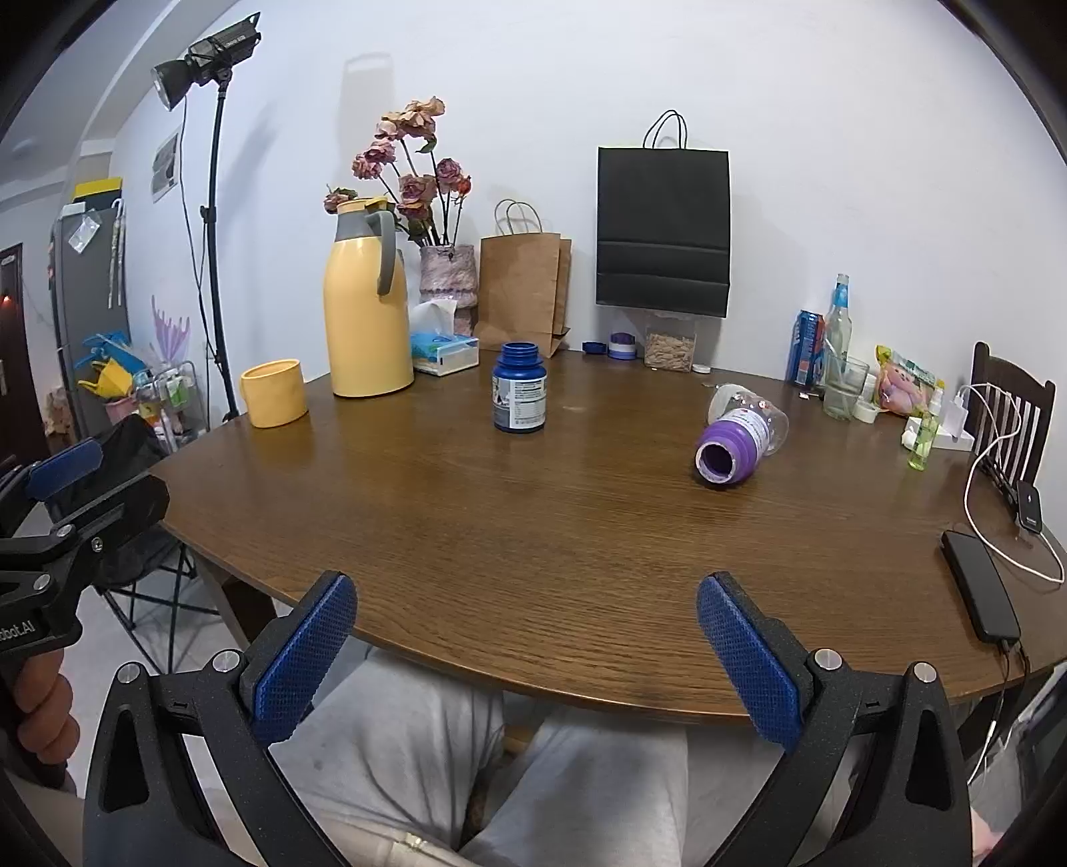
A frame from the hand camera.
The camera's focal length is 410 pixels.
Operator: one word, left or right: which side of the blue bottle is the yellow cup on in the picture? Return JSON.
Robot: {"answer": "left"}
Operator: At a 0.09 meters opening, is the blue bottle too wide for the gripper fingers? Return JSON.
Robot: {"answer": false}
